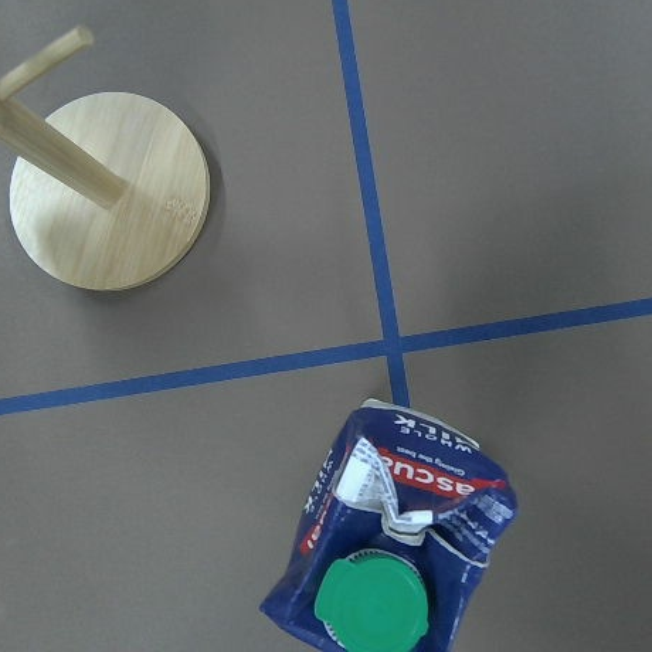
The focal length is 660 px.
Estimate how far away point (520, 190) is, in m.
0.414
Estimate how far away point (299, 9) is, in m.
0.434
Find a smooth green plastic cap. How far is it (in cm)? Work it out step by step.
Location: (373, 601)
Opposite edges: (316, 603), (427, 603)
Apparent size = 427 - 316 = 111 px
Actual size ≈ 3.4 cm
Distance from the camera = focal length × actual size / apparent size = 660 × 3.4 / 111 = 20.2 cm
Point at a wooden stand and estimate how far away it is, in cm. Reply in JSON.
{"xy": [108, 187], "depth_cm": 39.6}
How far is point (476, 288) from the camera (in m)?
0.409
